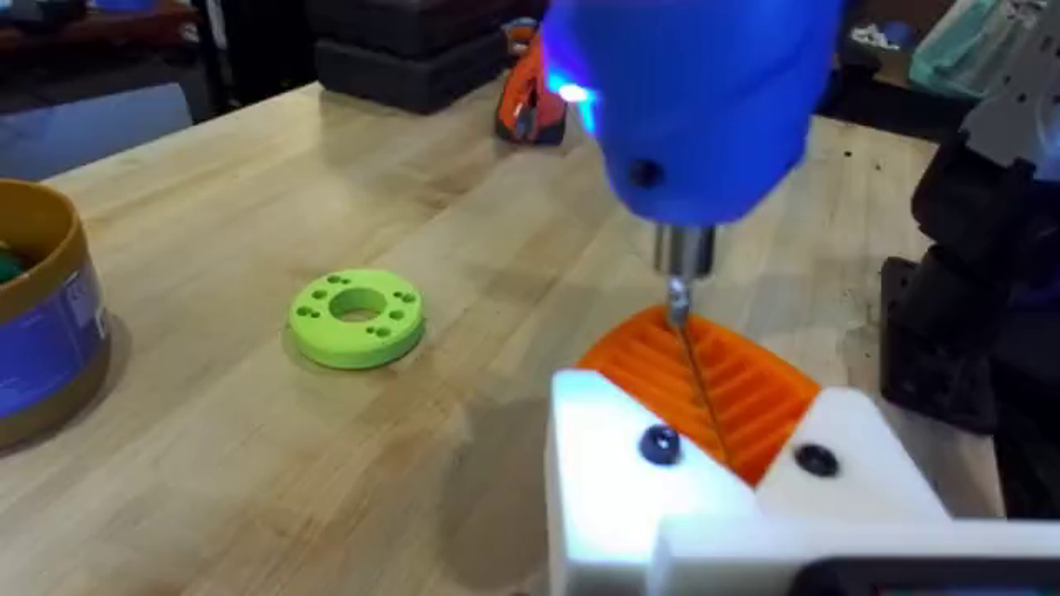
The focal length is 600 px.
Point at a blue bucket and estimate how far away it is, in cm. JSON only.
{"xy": [33, 331], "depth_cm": 29.3}
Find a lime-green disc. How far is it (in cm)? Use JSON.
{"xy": [356, 315], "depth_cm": 42.9}
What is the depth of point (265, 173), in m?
0.585
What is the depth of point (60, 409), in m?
0.328
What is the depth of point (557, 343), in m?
0.429
